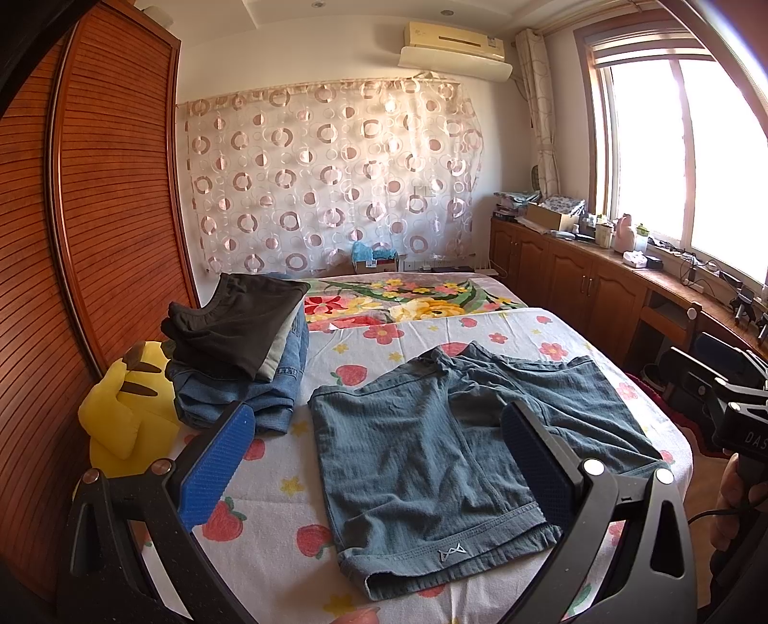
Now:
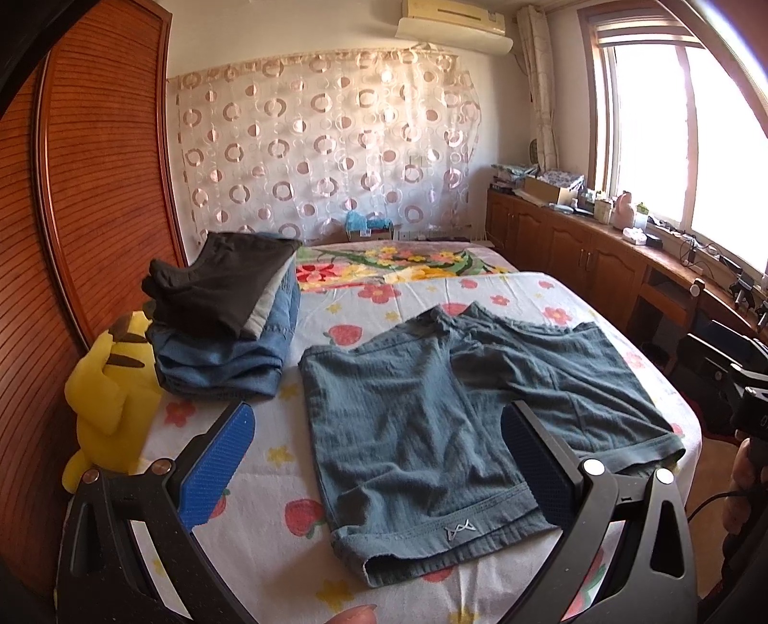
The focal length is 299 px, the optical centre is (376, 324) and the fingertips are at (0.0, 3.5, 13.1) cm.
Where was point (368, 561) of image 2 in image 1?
[369, 577]
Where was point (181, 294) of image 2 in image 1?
[199, 338]
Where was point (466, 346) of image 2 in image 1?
[463, 386]
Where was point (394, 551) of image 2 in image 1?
[393, 569]
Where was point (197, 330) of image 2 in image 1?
[214, 371]
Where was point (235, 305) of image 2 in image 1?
[250, 350]
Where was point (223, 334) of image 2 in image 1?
[239, 375]
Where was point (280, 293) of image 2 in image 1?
[291, 337]
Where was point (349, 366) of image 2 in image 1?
[355, 406]
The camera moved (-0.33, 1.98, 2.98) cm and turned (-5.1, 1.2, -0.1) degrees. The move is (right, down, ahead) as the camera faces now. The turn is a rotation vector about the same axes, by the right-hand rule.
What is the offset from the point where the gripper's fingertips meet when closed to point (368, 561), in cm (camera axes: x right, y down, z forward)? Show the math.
Match in image 1: (369, 577)
Lens distortion: too large to triangulate
Depth ≈ 16.0 cm
Right of the camera ≈ -0.6 cm
Down from the camera ≈ 16.5 cm
From the fingertips = (right, down, depth) − fingertips = (-0.6, 16.5, 16.0) − (0.0, 3.5, 13.1) = (-0.6, 13.0, 2.9) cm
If I closed now, would that point be between the fingertips? no
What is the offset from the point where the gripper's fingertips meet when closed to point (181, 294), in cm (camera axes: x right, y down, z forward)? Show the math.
Match in image 1: (199, 338)
Lens distortion: too large to triangulate
Depth ≈ 24.7 cm
Right of the camera ≈ -19.2 cm
Down from the camera ≈ -3.0 cm
From the fingertips = (right, down, depth) − fingertips = (-19.2, -3.0, 24.7) − (0.0, 3.5, 13.1) = (-19.2, -6.5, 11.6) cm
If I closed now, would that point be between the fingertips? no
